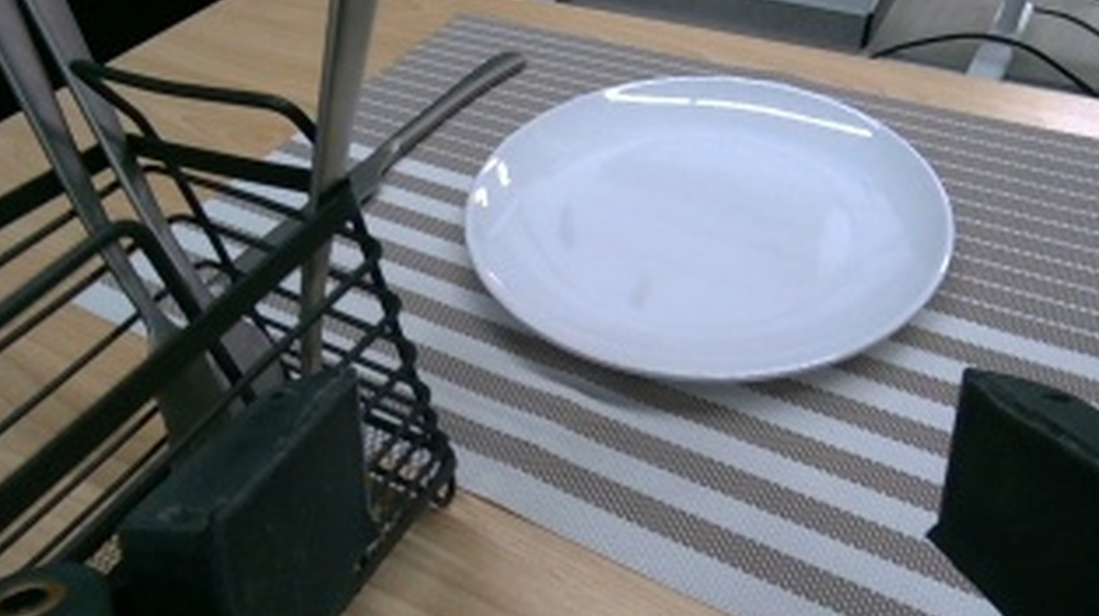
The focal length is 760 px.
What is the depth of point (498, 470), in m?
0.259
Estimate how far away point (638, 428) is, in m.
0.268
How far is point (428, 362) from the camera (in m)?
0.296
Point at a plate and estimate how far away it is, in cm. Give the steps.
Location: (712, 218)
Edges: (467, 229), (953, 229)
Apparent size = 953 - 467 = 486 px
True size: about 19.7 cm
Distance from the camera = focal length * true size / apparent size = 760 * 19.7 / 486 = 30.8 cm
